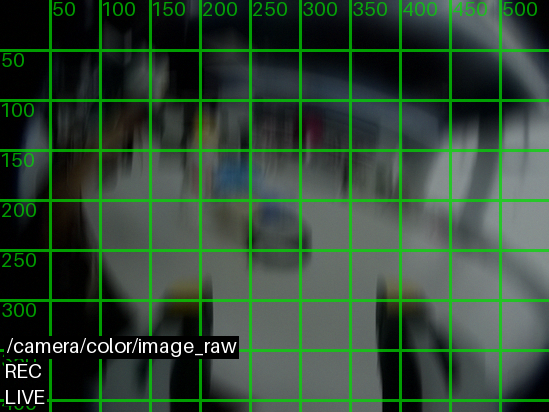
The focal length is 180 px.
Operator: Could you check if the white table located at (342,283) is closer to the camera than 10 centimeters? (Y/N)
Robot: N
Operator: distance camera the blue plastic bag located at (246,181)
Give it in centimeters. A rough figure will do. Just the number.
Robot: 43
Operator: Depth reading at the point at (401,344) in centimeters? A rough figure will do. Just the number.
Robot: 5
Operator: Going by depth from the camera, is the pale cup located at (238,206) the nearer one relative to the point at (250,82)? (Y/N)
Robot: Y
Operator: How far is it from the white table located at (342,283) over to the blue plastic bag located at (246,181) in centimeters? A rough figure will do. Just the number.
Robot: 31
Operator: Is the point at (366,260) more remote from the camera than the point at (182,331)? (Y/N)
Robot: Y
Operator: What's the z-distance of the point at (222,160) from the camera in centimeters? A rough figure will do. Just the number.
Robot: 104
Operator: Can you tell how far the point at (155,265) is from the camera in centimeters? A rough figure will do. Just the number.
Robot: 18
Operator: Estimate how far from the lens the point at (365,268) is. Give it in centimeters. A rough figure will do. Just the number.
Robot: 34
